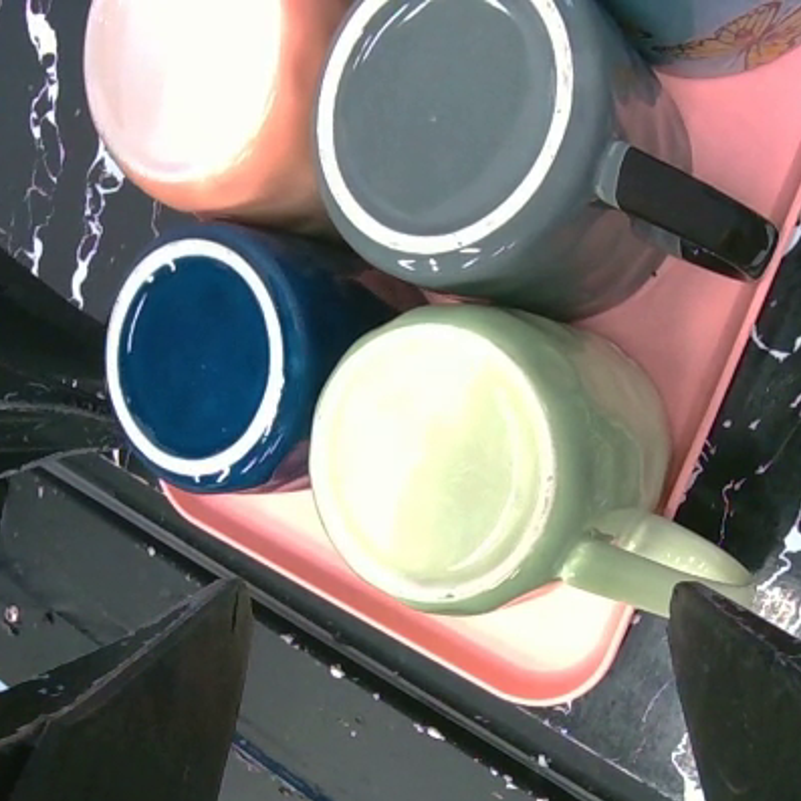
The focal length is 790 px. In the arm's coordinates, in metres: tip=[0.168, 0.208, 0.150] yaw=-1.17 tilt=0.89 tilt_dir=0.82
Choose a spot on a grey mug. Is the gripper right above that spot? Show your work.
Grey mug: pixel (505, 150)
Going straight down, the gripper lands at: (548, 559)
Offset right in the image ≈ -0.010 m
Offset up in the image ≈ 0.097 m
Image right, in the arm's axes = (cos(yaw), sin(yaw)) = (cos(-1.17), sin(-1.17)) = (0.390, -0.921)
Image up, in the arm's axes = (-sin(yaw), cos(yaw)) = (0.921, 0.390)
Move = offset right × image right + offset up × image up = -0.010 × (0.390, -0.921) + 0.097 × (0.921, 0.390) = (0.085, 0.047) m
New position = tip + move = (0.168, 0.208) + (0.085, 0.047) = (0.253, 0.255) m
Distance to move = √(0.085² + 0.047²) = 0.097 m
Lined up (within 0.02 m)? 0.097 ≥ 0.02, so no
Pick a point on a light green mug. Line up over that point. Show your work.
Light green mug: pixel (491, 444)
Going straight down, the gripper lands at: (548, 559)
Offset right in the image ≈ -0.013 m
Offset up in the image ≈ 0.027 m
Image right, in the arm's axes = (cos(yaw), sin(yaw)) = (cos(-1.17), sin(-1.17)) = (0.390, -0.921)
Image up, in the arm's axes = (-sin(yaw), cos(yaw)) = (0.921, 0.390)
Move = offset right × image right + offset up × image up = -0.013 × (0.390, -0.921) + 0.027 × (0.921, 0.390) = (0.020, 0.023) m
New position = tip + move = (0.168, 0.208) + (0.020, 0.023) = (0.188, 0.231) m
Distance to move = √(0.020² + 0.023²) = 0.030 m
Lined up before the move (within 0.02 m)? 0.030 ≥ 0.02, so no
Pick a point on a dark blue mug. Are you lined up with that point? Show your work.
Dark blue mug: pixel (231, 323)
Going straight down, the gripper lands at: (548, 559)
Offset right in the image ≈ -0.099 m
Offset up in the image ≈ 0.063 m
Image right, in the arm's axes = (cos(yaw), sin(yaw)) = (cos(-1.17), sin(-1.17)) = (0.390, -0.921)
Image up, in the arm's axes = (-sin(yaw), cos(yaw)) = (0.921, 0.390)
Move = offset right × image right + offset up × image up = -0.099 × (0.390, -0.921) + 0.063 × (0.921, 0.390) = (0.019, 0.116) m
New position = tip + move = (0.168, 0.208) + (0.019, 0.116) = (0.187, 0.324) m
Distance to move = √(0.019² + 0.116²) = 0.118 m
Lined up (within 0.02 m)? 0.118 ≥ 0.02, so no
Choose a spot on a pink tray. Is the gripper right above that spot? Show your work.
Pink tray: pixel (765, 122)
Going straight down, the gripper lands at: (548, 559)
Offset right in the image ≈ 0.038 m
Offset up in the image ≈ 0.124 m
Image right, in the arm's axes = (cos(yaw), sin(yaw)) = (cos(-1.17), sin(-1.17)) = (0.390, -0.921)
Image up, in the arm's axes = (-sin(yaw), cos(yaw)) = (0.921, 0.390)
Move = offset right × image right + offset up × image up = 0.038 × (0.390, -0.921) + 0.124 × (0.921, 0.390) = (0.129, 0.013) m
New position = tip + move = (0.168, 0.208) + (0.129, 0.013) = (0.297, 0.221) m
Distance to move = √(0.129² + 0.013²) = 0.130 m
Lined up (within 0.02 m)? 0.130 ≥ 0.02, so no
